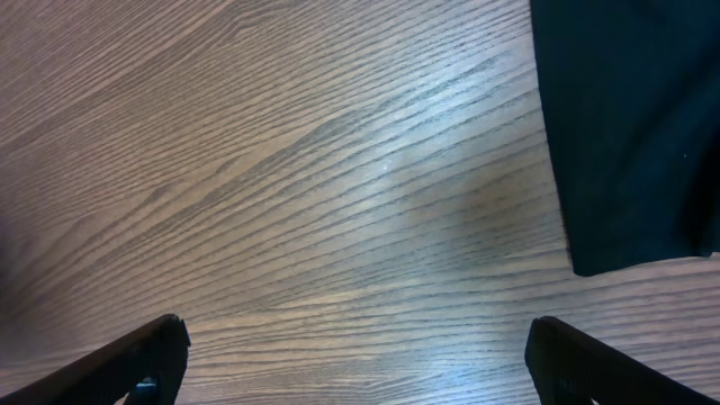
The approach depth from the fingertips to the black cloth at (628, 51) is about 13.7 centimeters.
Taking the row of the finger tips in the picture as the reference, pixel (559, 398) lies below it.
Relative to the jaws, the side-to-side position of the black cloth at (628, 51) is 14.4 centimeters to the right.
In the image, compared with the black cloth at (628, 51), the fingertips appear lower.
